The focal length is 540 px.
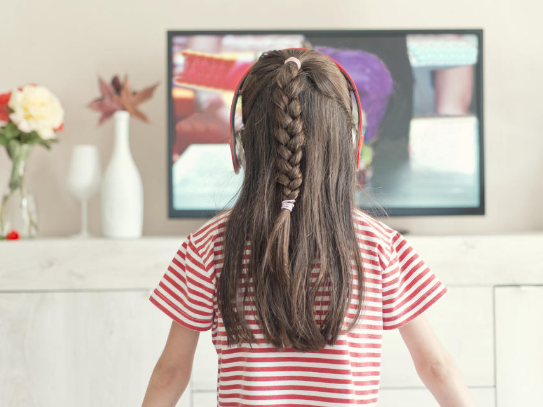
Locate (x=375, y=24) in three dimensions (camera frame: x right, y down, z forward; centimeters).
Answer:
(39, -67, 202)

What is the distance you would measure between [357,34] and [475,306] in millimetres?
971

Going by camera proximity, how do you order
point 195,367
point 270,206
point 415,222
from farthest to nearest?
point 415,222, point 195,367, point 270,206

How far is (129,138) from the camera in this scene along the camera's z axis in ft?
6.63

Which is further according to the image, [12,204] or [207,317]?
[12,204]

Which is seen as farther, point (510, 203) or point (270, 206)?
point (510, 203)

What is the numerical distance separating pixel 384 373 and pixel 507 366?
37cm

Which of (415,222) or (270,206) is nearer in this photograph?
(270,206)

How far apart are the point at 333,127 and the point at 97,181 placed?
4.21ft

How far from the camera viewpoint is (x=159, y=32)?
6.65ft

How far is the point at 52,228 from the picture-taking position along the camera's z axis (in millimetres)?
2021

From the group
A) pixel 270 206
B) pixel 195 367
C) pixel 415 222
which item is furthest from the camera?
pixel 415 222

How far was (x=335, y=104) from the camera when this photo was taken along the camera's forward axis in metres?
0.78

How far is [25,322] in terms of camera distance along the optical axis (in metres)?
1.60

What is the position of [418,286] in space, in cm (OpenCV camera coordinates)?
(22, 13, 81)

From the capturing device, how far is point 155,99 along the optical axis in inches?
79.8

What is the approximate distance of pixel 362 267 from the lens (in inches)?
30.3

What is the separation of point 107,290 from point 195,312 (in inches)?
34.6

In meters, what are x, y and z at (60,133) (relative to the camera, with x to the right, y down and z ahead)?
(-0.79, -0.26, 2.02)

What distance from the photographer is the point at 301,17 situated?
2022 millimetres

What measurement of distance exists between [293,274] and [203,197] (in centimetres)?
115

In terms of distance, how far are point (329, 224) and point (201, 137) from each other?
3.83 feet

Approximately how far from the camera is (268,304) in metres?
0.76
